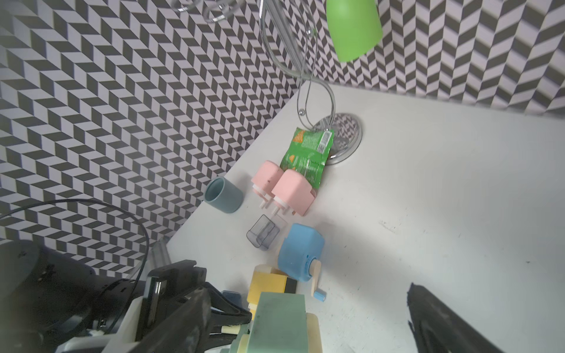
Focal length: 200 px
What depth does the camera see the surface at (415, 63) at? The camera is 408 millimetres from the surface at (415, 63).
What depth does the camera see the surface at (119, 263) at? The camera is 608 millimetres from the surface at (119, 263).
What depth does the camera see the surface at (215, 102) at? The camera is 614 millimetres from the surface at (215, 102).
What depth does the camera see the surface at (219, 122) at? The camera is 646 millimetres from the surface at (219, 122).
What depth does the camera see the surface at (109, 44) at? The camera is 426 millimetres from the surface at (109, 44).
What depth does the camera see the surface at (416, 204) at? The camera is 347 millimetres from the surface at (416, 204).
